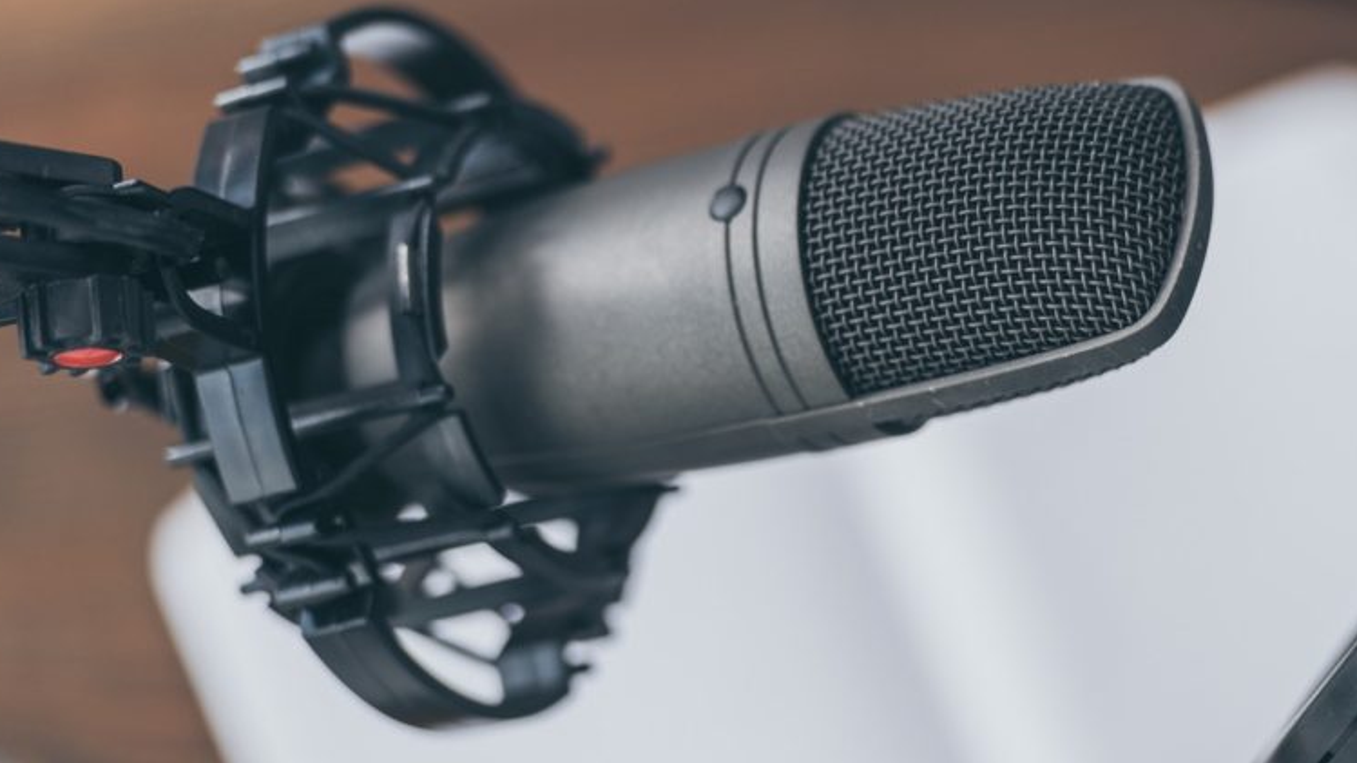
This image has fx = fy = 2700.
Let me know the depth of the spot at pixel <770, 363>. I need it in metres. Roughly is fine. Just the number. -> 0.45
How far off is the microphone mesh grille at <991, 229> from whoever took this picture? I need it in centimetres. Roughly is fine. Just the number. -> 43
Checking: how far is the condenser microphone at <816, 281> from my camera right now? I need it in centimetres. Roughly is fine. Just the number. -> 45
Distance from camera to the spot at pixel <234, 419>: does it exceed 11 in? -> Yes
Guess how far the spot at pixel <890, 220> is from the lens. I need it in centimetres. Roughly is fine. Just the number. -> 44
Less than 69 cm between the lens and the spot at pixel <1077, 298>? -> Yes
